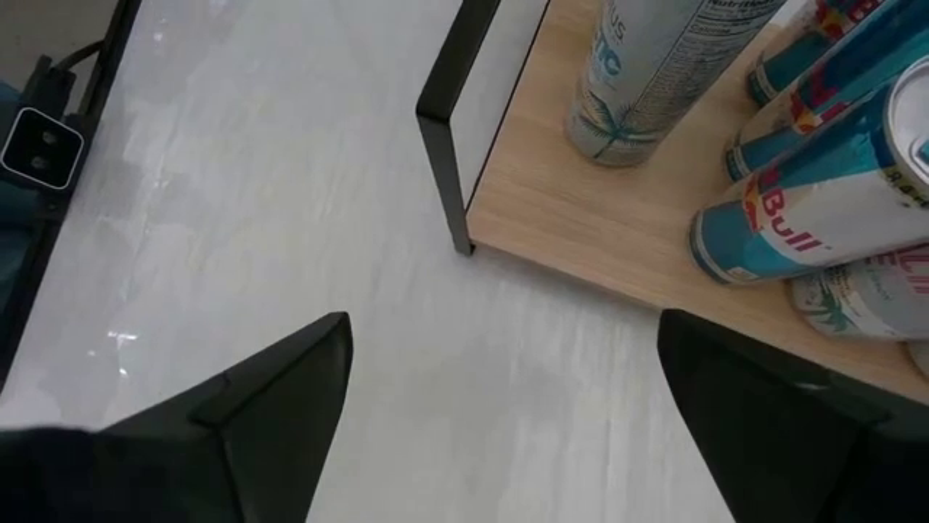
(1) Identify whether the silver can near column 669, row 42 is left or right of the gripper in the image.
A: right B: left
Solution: A: right
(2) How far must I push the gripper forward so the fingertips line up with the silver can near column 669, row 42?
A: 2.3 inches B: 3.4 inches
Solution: B: 3.4 inches
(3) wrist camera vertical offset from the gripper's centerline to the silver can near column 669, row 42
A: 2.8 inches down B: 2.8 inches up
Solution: B: 2.8 inches up
